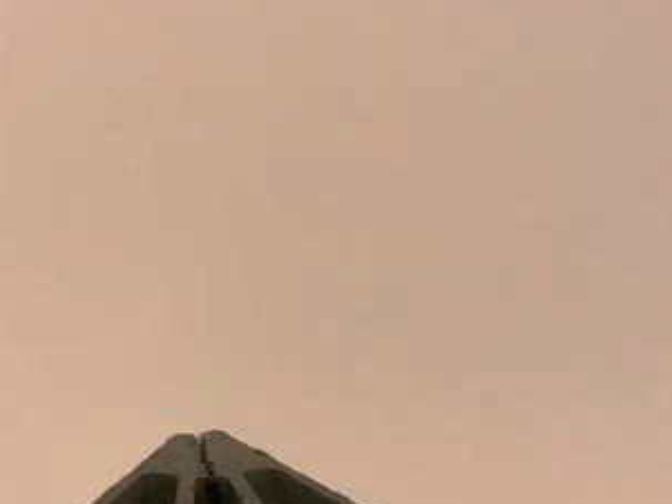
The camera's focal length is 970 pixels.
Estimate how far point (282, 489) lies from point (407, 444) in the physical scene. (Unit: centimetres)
45.4 cm
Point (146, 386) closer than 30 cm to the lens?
no
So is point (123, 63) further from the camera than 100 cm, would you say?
no
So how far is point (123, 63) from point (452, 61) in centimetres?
16.2 cm
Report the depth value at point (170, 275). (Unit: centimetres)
50.3 cm
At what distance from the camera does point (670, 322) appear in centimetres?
57.3 cm
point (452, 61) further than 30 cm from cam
yes
